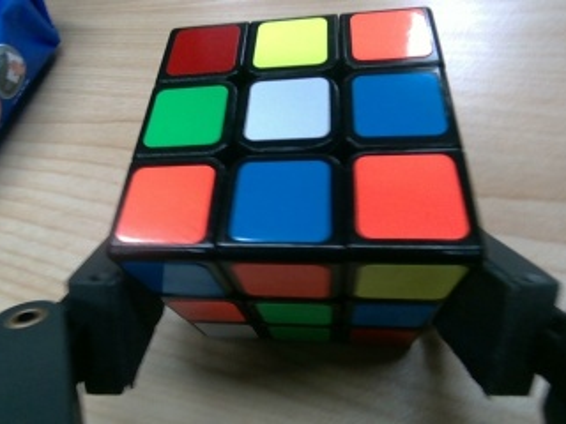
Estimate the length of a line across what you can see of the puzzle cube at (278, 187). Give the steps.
Actual size ≈ 5.0 cm
Edge pixels: (123, 201), (465, 171)
Size in the image = √((465 - 123)² + (201 - 171)²) = 343 px
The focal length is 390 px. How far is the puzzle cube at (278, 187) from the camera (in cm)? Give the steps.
Depth = focal length · actual size / size in the image = 390 · 5.0 / 343 = 5.7 cm
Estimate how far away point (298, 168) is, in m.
0.057
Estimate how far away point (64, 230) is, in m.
0.131
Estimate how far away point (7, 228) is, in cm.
13.6
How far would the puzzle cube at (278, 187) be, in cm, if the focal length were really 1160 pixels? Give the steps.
Depth = focal length · actual size / size in the image = 1160 · 5.0 / 343 = 16.9 cm
